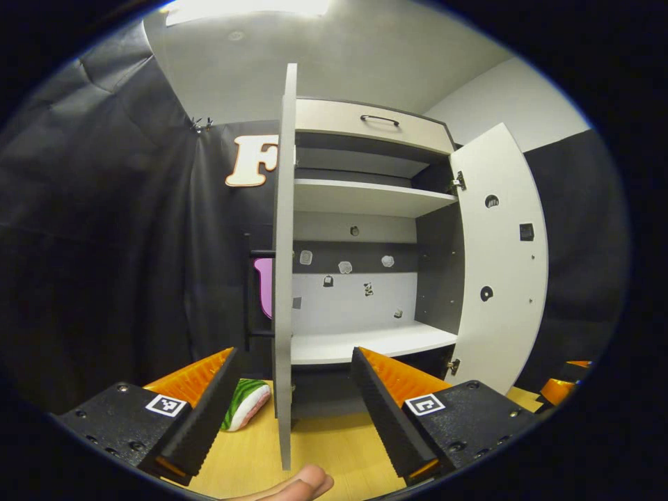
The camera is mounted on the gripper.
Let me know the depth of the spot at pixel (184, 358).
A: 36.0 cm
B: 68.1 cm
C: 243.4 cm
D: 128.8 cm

B: 68.1 cm

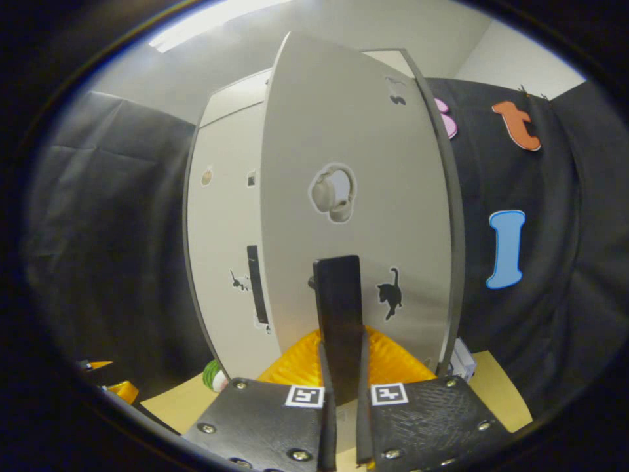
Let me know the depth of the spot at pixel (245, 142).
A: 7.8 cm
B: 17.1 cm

B: 17.1 cm

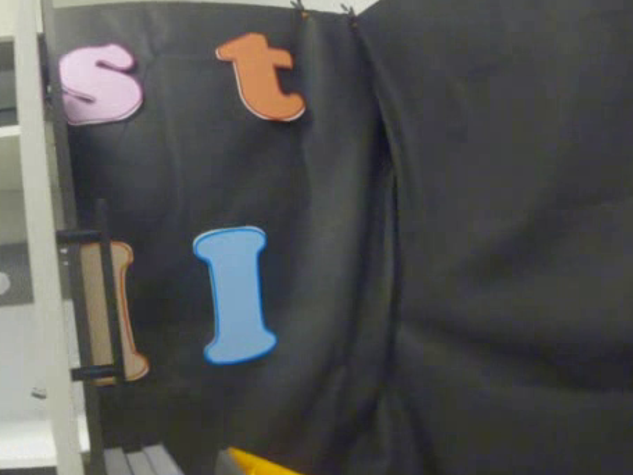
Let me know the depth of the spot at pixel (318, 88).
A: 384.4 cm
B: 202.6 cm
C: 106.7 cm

C: 106.7 cm

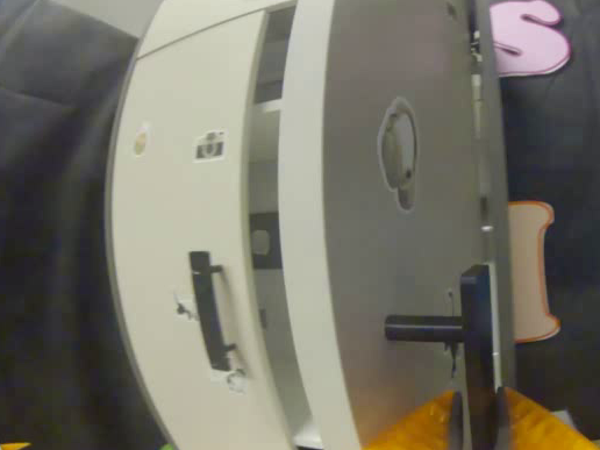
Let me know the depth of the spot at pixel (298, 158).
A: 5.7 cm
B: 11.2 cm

B: 11.2 cm

